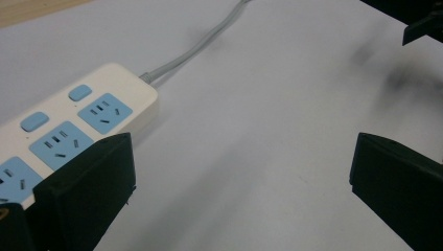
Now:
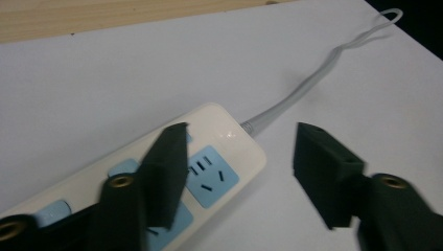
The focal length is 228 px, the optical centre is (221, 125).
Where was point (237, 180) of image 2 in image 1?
[131, 112]
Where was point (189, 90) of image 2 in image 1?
[100, 60]
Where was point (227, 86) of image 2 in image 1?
[134, 51]
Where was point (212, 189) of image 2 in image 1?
[109, 122]
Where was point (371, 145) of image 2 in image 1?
[270, 74]
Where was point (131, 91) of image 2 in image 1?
[46, 71]
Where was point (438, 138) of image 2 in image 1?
[335, 58]
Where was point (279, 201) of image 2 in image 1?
[183, 128]
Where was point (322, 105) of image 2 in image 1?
[225, 50]
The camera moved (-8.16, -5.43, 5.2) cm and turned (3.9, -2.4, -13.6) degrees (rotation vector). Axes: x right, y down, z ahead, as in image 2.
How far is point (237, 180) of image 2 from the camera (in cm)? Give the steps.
In image 1: (131, 112)
Lens distortion: small
With the camera's turn undone = (131, 112) rotated by (-3.9, 2.4, 13.6) degrees = (146, 108)
Shift in x = 146 - 237 = -91 px
Pixels from centre = 146 - 221 = -75 px
Depth = (focal length * move right - pixels from centre * move ahead) / shift = (228 * (-8.16) - (-75) * 5.2) / (-91) = (-1860.48 - (-390)) / (-91) = -1470.48 / (-91) = 16.2 cm
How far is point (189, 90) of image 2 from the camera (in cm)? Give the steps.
In image 1: (100, 60)
Lens distortion: small
With the camera's turn undone = (100, 60) rotated by (-3.9, 2.4, 13.6) degrees = (130, 53)
Shift in x = 130 - 189 = -59 px
Pixels from centre = 130 - 221 = -91 px
Depth = (focal length * move right - pixels from centre * move ahead) / shift = (228 * (-8.16) - (-91) * 5.2) / (-59) = (-1860.48 - (-473.2)) / (-59) = -1387.28 / (-59) = 23.5 cm
